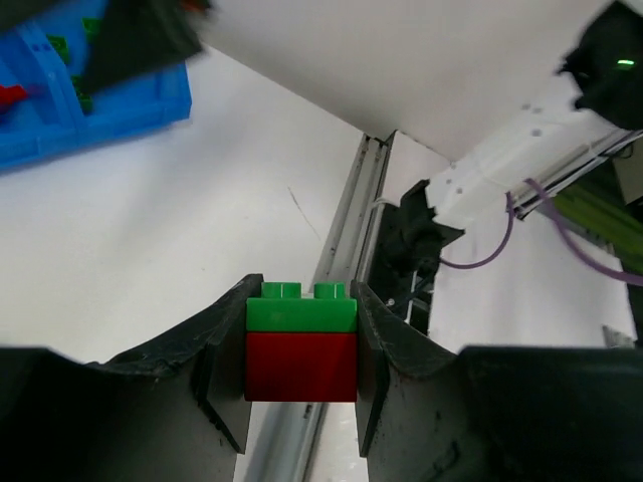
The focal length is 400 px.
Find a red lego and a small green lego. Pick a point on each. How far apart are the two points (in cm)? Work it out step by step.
Red lego: at (291, 367), depth ≈ 11.7 cm
Small green lego: at (61, 40), depth ≈ 54.9 cm
Offset in the image plane ≈ 48.1 cm
Depth offset = 54.9 - 11.7 = 43.2 cm
Total distance = sqrt(offset in the image plane^2 + depth offset^2) = sqrt(48.1^2 + 43.2^2) = 64.7 cm
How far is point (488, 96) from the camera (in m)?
0.68
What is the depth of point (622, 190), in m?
3.09
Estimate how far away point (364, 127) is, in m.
0.80
